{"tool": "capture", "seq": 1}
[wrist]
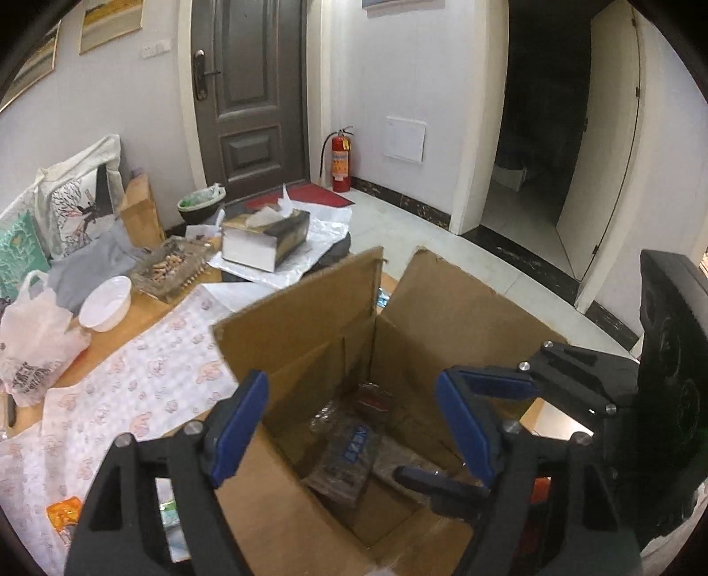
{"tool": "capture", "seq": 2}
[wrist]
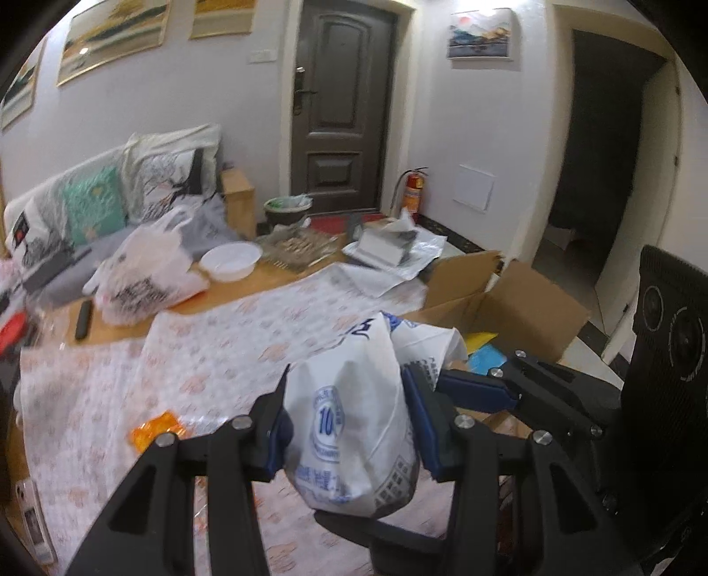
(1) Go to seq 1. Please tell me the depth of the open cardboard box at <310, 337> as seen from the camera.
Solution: The depth is 8 inches.
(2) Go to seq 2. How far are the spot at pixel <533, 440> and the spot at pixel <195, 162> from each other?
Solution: I get 66 inches.
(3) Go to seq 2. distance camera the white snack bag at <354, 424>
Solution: 3 inches, roughly.
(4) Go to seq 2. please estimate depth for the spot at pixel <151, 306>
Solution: About 16 inches from the camera.
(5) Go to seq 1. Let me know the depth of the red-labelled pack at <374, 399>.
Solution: The camera is 11 inches from the red-labelled pack at <374, 399>.
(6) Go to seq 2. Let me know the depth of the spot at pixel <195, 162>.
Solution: Roughly 47 inches from the viewpoint.
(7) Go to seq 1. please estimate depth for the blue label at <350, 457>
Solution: The blue label at <350, 457> sits about 8 inches away.
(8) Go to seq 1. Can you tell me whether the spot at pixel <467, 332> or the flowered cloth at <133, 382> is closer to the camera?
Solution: The spot at pixel <467, 332> is the nearer one.
